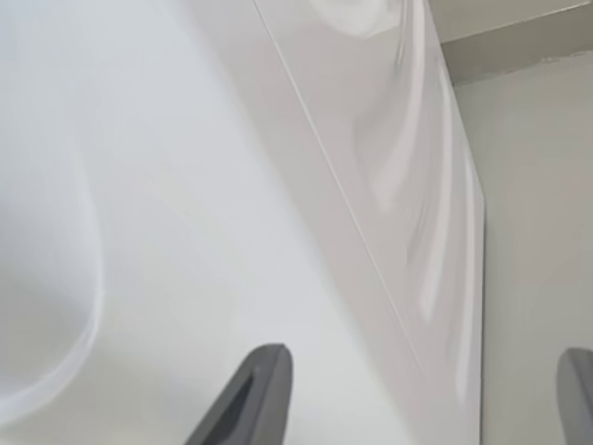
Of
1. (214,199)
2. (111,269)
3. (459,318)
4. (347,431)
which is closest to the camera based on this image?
(214,199)

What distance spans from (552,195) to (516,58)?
29.2 cm

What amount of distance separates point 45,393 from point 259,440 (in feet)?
1.18

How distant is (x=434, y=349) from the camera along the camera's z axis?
1.428 feet

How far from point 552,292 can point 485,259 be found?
3.47 inches

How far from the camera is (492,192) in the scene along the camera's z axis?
2.502 feet

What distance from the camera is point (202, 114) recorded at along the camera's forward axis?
0.864ft

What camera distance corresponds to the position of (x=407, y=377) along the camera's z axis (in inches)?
14.84

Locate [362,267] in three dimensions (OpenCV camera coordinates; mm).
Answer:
(34, 23, 343)

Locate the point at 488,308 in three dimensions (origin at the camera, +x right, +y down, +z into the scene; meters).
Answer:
(0.183, 0.083, 0.630)

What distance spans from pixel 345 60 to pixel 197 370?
182 mm

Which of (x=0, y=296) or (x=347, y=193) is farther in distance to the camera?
(x=0, y=296)

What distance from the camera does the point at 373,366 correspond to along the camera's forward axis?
0.34 metres

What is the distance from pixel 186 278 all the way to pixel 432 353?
0.18 m

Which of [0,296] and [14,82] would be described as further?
[0,296]

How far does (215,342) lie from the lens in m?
0.35

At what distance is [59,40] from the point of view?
0.850 feet

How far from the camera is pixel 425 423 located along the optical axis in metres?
0.39

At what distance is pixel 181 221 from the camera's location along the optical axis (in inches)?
11.80

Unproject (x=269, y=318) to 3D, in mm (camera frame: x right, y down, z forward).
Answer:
(-12, 46, 328)

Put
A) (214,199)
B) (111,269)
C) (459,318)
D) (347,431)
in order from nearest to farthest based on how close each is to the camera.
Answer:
1. (214,199)
2. (111,269)
3. (347,431)
4. (459,318)

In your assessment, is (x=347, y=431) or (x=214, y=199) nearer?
(x=214, y=199)

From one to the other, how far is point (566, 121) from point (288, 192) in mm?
638
